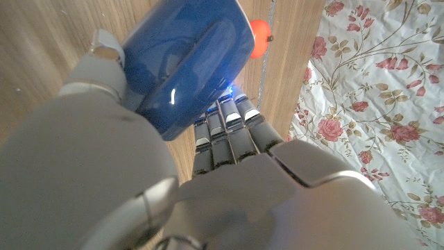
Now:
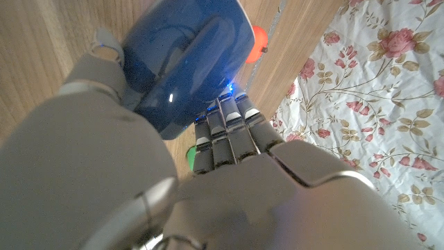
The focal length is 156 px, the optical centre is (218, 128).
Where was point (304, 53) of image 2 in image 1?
[310, 34]
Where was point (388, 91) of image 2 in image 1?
[425, 32]
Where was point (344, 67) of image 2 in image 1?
[359, 29]
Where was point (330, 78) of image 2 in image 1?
[347, 47]
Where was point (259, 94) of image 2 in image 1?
[275, 89]
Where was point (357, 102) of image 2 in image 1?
[389, 59]
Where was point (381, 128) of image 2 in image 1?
[432, 75]
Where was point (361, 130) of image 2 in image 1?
[407, 86]
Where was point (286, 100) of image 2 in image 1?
[305, 87]
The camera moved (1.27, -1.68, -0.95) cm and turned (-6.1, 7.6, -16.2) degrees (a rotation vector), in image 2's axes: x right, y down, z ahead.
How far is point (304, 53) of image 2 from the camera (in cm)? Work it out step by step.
Same point in image 1: (310, 34)
Lens distortion: small, but non-square pixels can throw off triangulation
Depth ~ 49.6 cm
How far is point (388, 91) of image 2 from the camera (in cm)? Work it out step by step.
Same point in image 1: (425, 32)
Lens distortion: small, but non-square pixels can throw off triangulation
Depth ~ 39.6 cm
